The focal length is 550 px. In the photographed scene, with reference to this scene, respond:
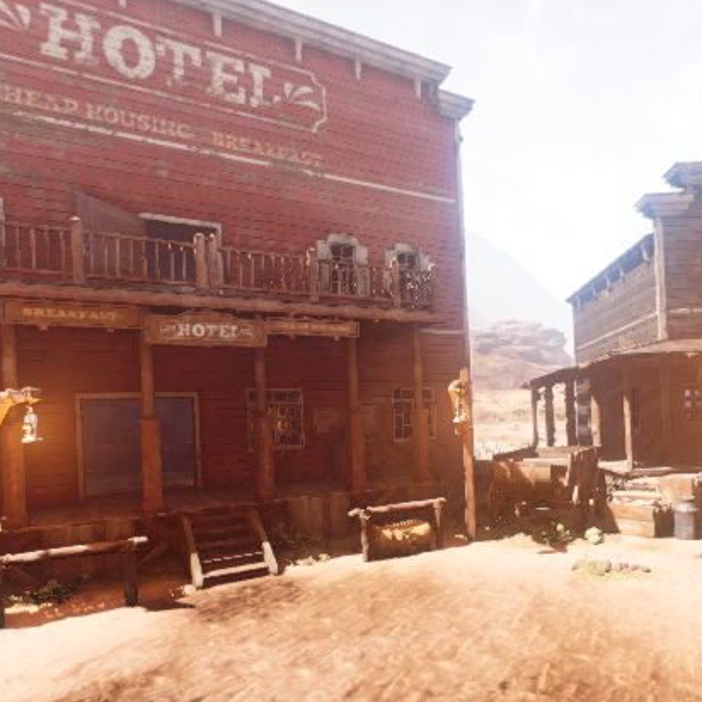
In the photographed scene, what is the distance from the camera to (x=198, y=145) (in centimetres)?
1425

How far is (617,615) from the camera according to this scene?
19.0 feet

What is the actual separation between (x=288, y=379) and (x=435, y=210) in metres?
6.86

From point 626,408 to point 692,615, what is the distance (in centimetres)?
729

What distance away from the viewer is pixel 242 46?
15.0 m

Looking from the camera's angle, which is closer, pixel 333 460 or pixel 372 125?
pixel 333 460

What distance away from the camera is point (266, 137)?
49.1 feet

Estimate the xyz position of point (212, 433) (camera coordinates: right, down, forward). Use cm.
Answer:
(-319, 203, 1333)

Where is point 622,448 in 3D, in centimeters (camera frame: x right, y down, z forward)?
(892, 321, 1656)

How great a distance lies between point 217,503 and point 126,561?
2836 millimetres

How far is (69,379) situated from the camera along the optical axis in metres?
12.4

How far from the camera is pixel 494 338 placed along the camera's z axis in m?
63.8

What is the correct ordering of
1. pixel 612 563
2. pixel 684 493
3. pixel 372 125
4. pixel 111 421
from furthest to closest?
pixel 111 421
pixel 372 125
pixel 684 493
pixel 612 563

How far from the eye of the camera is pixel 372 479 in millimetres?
13304

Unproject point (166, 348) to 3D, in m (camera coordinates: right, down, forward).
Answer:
(-4.10, 0.04, 13.26)

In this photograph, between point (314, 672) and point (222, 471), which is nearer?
point (314, 672)

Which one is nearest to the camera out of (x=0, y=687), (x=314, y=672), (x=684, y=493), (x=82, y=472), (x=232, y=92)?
(x=314, y=672)

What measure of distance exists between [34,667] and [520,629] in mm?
5259

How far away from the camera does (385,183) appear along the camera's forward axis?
53.1 ft

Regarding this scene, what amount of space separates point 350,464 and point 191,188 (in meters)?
7.53

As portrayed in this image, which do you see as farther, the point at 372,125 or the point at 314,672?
the point at 372,125

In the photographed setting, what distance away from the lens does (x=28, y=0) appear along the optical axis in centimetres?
1331

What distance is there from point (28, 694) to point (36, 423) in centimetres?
349
